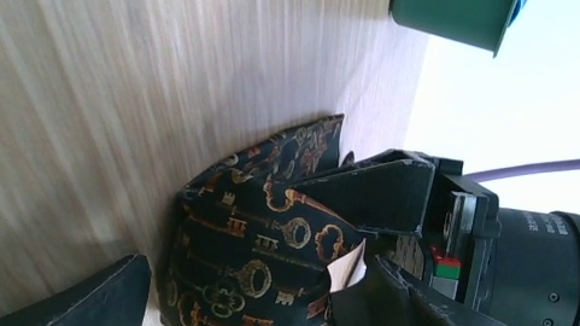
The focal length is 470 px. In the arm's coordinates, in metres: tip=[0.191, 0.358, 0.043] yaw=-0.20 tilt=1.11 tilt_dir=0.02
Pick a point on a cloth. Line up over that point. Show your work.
Cloth: pixel (245, 301)
Where the gripper would land: (253, 258)
Offset right in the image ~ -0.017 m
Offset up in the image ~ 0.001 m
Image right, in the arm's axes = (cos(yaw), sin(yaw)) = (cos(-0.20), sin(-0.20)) = (0.980, -0.199)
Image up, in the arm's axes = (-sin(yaw), cos(yaw)) = (0.199, 0.980)
Move = offset right * image right + offset up * image up = -0.017 * (0.980, -0.199) + 0.001 * (0.199, 0.980) = (-0.016, 0.004) m
Target = tip + move = (0.191, 0.358) + (-0.016, 0.004) = (0.175, 0.362) m
Distance to move = sqrt((-0.016)**2 + 0.004**2) = 0.016 m
Already lined up (within 0.02 m)? 0.016 < 0.02, so yes
